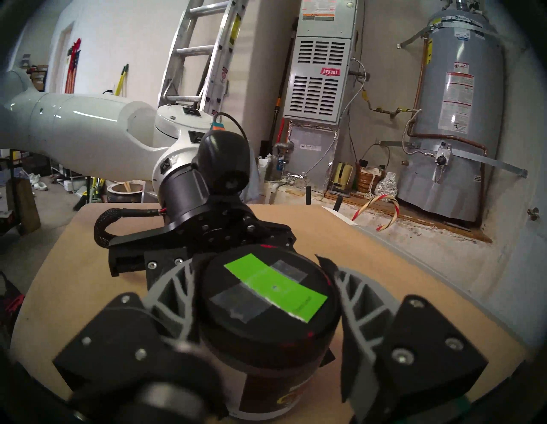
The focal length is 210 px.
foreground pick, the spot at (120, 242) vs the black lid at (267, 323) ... The black lid at (267, 323)
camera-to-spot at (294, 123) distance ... 146.7 cm
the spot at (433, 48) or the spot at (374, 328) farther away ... The spot at (433, 48)
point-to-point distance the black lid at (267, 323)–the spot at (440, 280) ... 30.5 cm
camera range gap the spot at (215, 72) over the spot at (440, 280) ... 82.8 cm
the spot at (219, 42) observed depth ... 102.9 cm
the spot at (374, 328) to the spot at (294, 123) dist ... 154.4 cm
